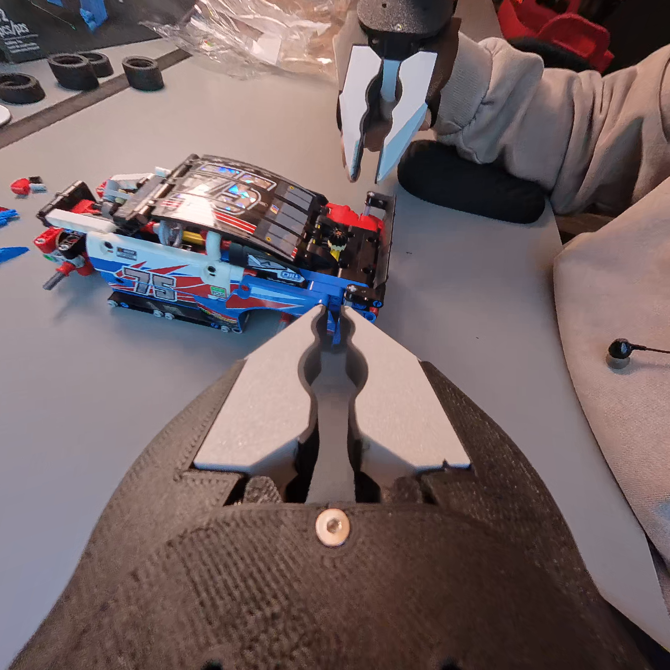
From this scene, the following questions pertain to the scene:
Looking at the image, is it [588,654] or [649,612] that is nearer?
[588,654]

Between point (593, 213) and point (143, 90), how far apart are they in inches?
24.31

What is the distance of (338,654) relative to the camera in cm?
3.8

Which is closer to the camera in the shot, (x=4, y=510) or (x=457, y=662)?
(x=457, y=662)

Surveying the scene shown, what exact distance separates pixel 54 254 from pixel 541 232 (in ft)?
1.534

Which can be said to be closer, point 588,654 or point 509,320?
point 588,654

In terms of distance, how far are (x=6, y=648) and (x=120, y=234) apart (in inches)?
7.65

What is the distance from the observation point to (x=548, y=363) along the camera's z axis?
0.233m

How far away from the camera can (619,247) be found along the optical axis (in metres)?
0.232

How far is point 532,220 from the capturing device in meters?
0.340

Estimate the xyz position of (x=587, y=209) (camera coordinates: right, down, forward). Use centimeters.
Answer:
(32.9, -16.3, 36.7)

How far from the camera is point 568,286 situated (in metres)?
0.256

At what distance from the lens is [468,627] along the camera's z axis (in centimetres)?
4.0

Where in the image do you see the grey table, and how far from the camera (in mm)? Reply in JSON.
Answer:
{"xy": [453, 308], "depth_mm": 251}

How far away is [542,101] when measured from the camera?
12.19 inches

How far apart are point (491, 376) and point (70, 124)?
0.497m

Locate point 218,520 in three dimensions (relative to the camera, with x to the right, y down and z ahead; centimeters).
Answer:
(-2.1, 3.4, 5.1)

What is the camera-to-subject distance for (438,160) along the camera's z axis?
0.345 m
